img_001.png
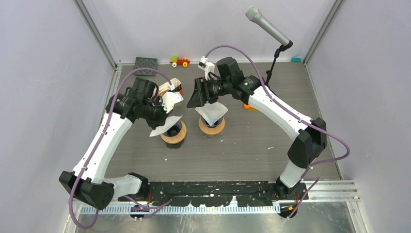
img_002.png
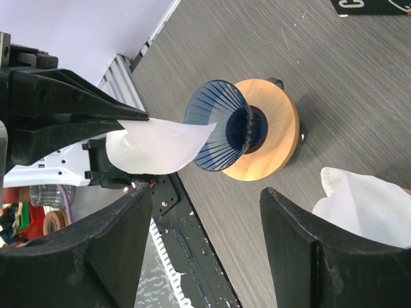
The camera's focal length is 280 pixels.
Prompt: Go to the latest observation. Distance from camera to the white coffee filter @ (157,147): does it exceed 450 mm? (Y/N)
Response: N.

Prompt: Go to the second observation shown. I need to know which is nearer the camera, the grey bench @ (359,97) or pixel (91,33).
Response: The grey bench @ (359,97).

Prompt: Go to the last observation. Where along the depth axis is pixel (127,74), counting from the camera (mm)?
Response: About 663 mm.

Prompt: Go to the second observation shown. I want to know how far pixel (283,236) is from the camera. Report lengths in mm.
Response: About 102 mm.

